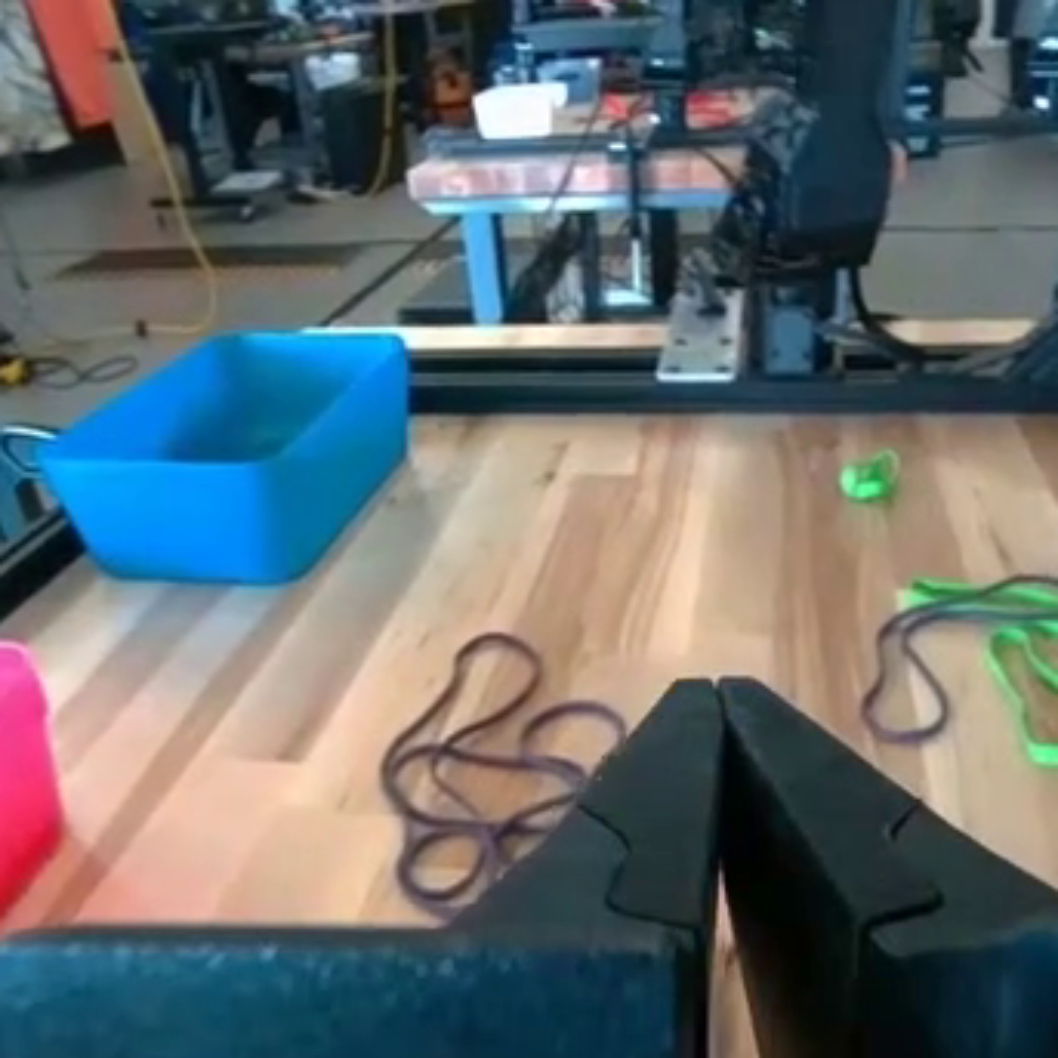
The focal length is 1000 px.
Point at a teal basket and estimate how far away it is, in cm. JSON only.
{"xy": [217, 473], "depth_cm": 43.8}
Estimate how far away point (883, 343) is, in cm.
63.2
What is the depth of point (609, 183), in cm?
159.2
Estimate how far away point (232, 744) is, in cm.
37.5
